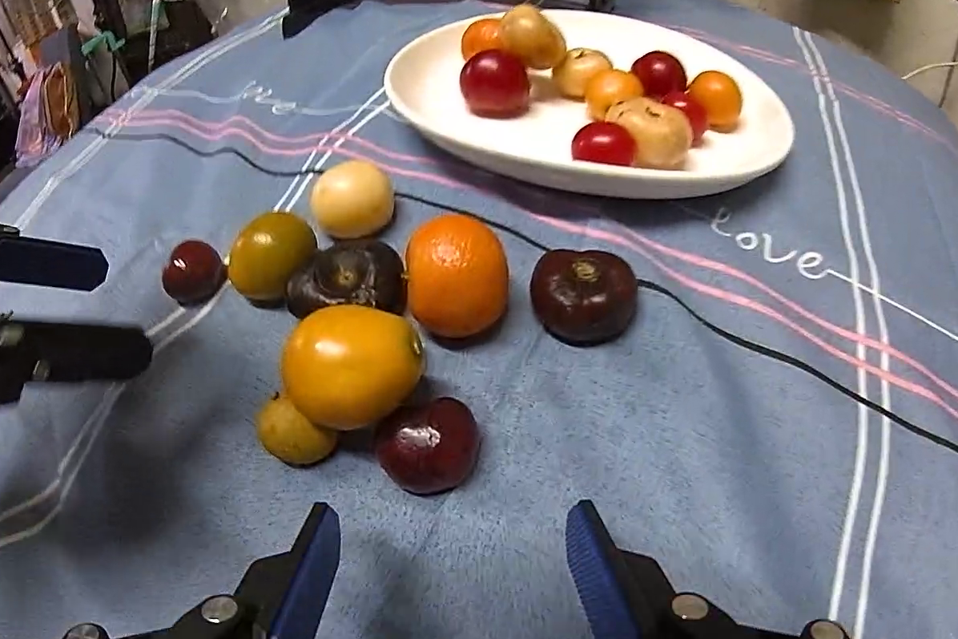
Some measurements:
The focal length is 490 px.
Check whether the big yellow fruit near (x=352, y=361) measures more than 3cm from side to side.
Yes
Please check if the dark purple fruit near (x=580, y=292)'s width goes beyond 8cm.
No
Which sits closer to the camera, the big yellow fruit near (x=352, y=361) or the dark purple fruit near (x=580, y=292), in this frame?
The big yellow fruit
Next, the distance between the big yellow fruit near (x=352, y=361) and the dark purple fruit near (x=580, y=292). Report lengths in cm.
8.7cm
